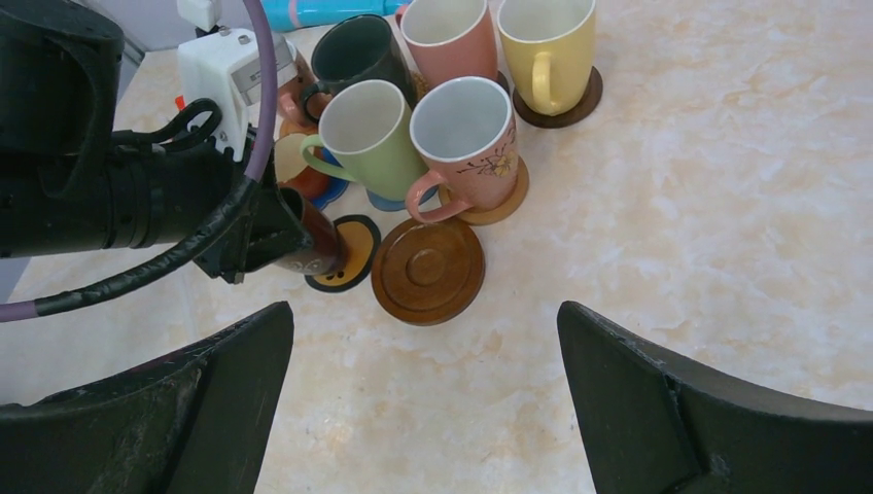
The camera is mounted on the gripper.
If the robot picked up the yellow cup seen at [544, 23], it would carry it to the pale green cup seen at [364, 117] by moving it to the left in the frame.
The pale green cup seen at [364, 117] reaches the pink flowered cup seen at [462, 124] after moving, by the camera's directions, 90mm right, 14mm down and 27mm back.
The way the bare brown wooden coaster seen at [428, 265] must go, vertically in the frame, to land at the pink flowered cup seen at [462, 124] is up.
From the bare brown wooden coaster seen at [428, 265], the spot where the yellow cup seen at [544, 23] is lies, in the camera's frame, 106mm right, 222mm up and 14mm back.
